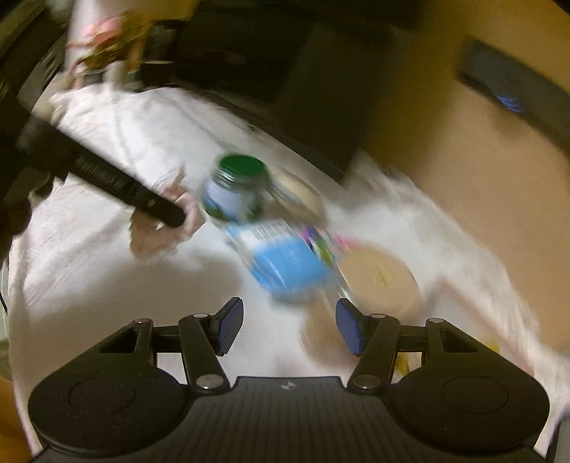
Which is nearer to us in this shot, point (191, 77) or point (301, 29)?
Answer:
Point (301, 29), by the look of it.
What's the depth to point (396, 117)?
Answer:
38.4 cm, roughly.
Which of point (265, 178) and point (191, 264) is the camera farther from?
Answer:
Point (265, 178), by depth.
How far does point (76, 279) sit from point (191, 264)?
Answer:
Looks like 11.9 cm.
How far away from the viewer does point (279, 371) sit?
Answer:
It's about 19.8 cm away.
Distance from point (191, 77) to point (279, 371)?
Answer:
They're about 67.2 cm apart.
